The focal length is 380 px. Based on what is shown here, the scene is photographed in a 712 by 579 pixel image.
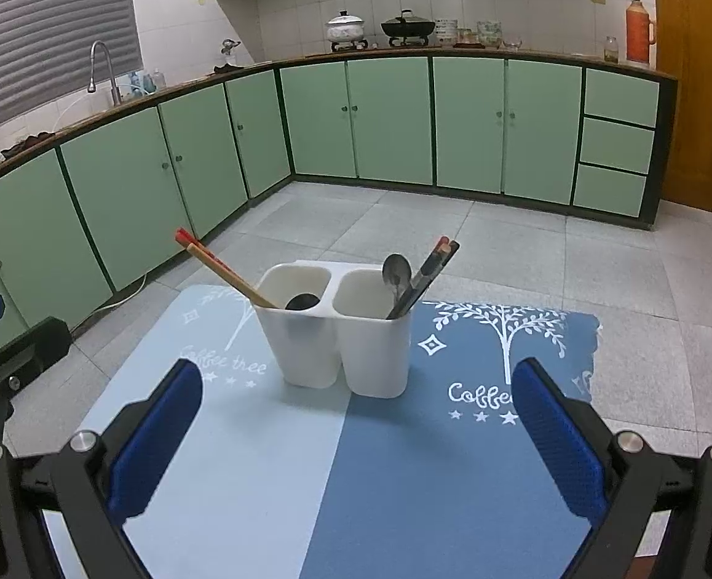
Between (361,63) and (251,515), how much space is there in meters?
1.966

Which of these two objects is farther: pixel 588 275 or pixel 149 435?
pixel 588 275

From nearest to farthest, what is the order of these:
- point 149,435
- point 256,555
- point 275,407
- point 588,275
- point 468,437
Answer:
point 149,435 < point 256,555 < point 468,437 < point 275,407 < point 588,275

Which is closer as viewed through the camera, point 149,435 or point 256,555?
point 149,435

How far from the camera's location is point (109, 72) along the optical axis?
1451 mm

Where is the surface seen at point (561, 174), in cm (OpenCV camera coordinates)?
(99.2, -53.7, 156.4)

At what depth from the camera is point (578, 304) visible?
1177 mm

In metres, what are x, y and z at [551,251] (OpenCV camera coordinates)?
(0.830, -0.146, 1.440)

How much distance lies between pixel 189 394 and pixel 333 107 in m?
2.111

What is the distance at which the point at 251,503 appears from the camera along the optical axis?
30.4 centimetres

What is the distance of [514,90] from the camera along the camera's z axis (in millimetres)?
1435

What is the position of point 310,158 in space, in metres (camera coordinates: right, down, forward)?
(-0.281, -0.805, 2.218)

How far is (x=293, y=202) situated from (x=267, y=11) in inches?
63.01

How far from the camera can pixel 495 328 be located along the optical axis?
454 mm

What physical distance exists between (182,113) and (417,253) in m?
1.237

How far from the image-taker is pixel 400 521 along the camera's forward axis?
0.925 ft

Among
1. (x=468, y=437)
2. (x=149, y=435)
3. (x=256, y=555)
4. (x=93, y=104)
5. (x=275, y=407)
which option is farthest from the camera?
(x=93, y=104)

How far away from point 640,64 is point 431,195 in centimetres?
134.0

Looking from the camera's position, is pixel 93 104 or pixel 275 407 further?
pixel 93 104

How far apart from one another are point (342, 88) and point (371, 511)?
2006 mm

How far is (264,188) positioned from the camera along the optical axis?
2.124 meters

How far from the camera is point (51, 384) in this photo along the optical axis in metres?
1.076

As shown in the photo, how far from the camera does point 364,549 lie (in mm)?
264
